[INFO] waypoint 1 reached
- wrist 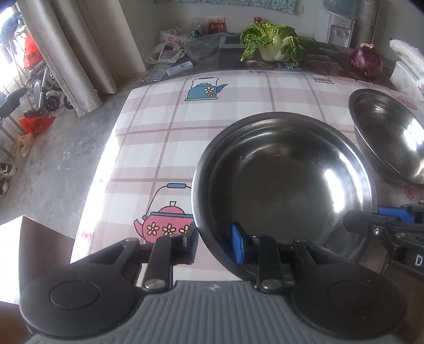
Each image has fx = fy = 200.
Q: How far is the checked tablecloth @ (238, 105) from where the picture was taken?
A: 27.2 cm
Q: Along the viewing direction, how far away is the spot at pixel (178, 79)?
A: 34.3 cm
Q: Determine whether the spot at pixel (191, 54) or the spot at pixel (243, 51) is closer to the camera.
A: the spot at pixel (243, 51)
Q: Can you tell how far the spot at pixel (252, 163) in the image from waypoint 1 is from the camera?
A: 18.4 cm
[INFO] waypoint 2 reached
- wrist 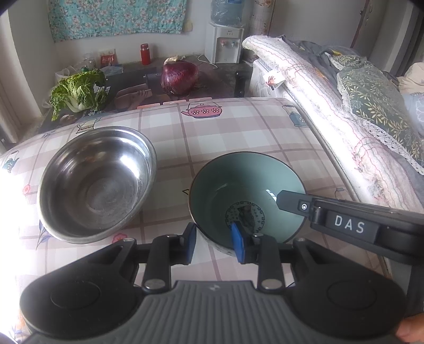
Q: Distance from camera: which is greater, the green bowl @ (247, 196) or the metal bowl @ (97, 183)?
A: the metal bowl
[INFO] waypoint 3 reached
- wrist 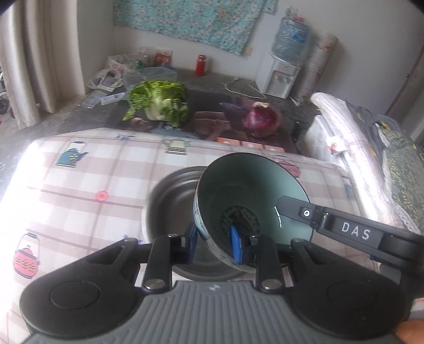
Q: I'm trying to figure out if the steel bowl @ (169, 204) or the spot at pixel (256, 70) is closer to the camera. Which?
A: the steel bowl @ (169, 204)
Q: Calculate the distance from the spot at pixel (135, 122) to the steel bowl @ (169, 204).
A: 31.5 cm
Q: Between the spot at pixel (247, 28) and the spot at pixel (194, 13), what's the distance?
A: 47.9 cm
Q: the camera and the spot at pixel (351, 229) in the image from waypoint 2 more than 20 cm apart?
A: no
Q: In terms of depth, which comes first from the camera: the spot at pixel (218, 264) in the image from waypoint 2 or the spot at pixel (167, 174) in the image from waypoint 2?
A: the spot at pixel (218, 264) in the image from waypoint 2
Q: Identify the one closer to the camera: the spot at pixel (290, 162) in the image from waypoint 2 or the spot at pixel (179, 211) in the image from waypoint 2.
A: the spot at pixel (179, 211) in the image from waypoint 2
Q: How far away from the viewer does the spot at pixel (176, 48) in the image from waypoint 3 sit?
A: 149.5 cm
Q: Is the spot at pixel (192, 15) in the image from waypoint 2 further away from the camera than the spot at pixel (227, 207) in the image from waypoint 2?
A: yes
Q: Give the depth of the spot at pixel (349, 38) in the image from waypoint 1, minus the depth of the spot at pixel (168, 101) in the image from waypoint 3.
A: 64.4 cm
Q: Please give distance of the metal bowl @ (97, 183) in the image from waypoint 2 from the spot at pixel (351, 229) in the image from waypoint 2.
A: 28.5 cm
